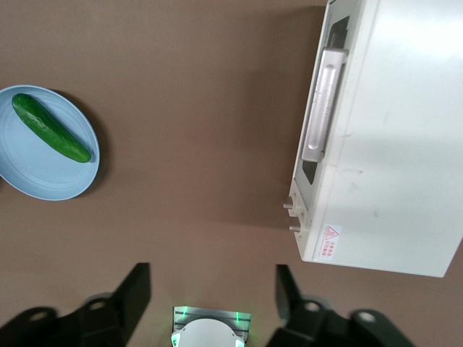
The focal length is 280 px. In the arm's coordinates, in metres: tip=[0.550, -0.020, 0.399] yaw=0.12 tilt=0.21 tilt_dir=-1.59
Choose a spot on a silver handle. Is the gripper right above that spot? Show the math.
Silver handle: pixel (333, 57)
Going straight down, the gripper lands at: (236, 131)
Error right in the image ≈ 0.116 m
Error up in the image ≈ 0.119 m
Image right, in the arm's axes = (cos(yaw), sin(yaw)) = (cos(0.12), sin(0.12)) = (0.993, 0.120)
Image up, in the arm's axes = (-sin(yaw), cos(yaw)) = (-0.120, 0.993)
Move = error right × image right + error up × image up = 0.116 × (0.993, 0.120) + 0.119 × (-0.120, 0.993) = (0.101, 0.132) m
New position = tip + move = (0.550, -0.020) + (0.101, 0.132) = (0.651, 0.112) m
Distance to move = √(0.101² + 0.132²) = 0.166 m
Lined up (within 0.02 m)? 0.166 ≥ 0.02, so no
